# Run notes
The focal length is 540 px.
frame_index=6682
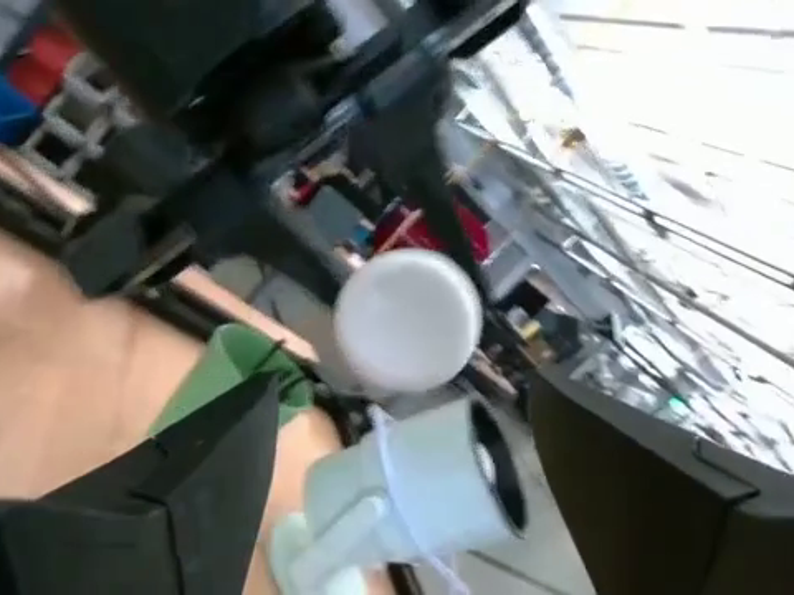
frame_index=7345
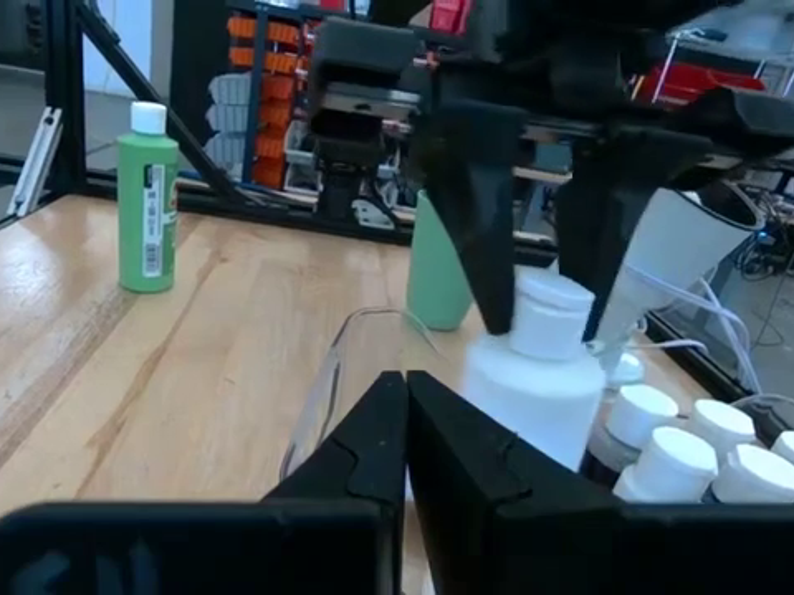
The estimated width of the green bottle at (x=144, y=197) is 2 inches.
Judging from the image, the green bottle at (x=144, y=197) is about 6 inches long.
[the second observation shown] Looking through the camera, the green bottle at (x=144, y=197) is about 18 inches away.
